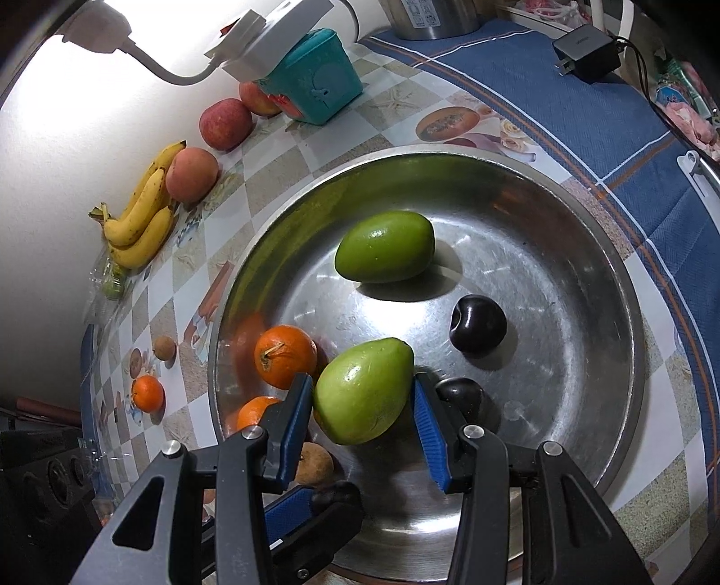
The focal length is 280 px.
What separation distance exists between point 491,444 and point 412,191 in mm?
135

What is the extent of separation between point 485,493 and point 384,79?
0.329 m

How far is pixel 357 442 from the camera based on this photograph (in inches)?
4.33

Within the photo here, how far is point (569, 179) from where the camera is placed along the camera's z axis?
0.121 metres

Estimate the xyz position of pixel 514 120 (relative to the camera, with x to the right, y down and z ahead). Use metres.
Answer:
(0.116, -0.140, 0.144)

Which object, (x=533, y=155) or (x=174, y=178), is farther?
(x=174, y=178)

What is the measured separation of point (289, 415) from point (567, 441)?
123 millimetres

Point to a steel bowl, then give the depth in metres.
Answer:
(585, 216), 0.087 metres

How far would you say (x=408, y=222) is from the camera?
0.123 m

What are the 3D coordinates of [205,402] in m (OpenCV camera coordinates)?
(-0.129, 0.079, 0.199)

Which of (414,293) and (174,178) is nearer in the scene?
(414,293)

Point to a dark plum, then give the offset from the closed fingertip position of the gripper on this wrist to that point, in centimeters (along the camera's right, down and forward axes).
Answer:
(478, 326), offset (5.0, -2.9, -1.9)

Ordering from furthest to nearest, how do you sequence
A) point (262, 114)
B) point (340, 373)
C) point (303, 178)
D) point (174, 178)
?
point (262, 114) → point (174, 178) → point (303, 178) → point (340, 373)

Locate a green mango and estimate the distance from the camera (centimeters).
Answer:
(385, 245), 12.7 centimeters

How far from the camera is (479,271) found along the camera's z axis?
136 millimetres

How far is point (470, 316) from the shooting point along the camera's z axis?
11.2cm

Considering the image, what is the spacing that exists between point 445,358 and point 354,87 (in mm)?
259

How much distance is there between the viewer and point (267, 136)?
10.41 inches

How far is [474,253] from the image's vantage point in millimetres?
139

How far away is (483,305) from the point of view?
0.365 ft

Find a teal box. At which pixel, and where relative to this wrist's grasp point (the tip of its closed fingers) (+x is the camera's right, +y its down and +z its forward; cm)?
(315, 86), offset (-4.0, -23.6, 5.6)
